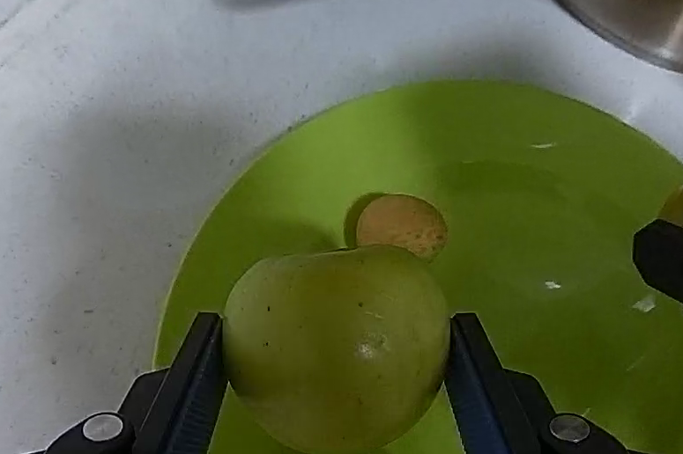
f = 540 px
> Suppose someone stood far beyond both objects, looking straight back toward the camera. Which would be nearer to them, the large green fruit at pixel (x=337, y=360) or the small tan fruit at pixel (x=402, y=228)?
the small tan fruit
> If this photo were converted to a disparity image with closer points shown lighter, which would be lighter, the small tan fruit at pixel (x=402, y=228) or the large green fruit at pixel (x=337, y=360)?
the large green fruit
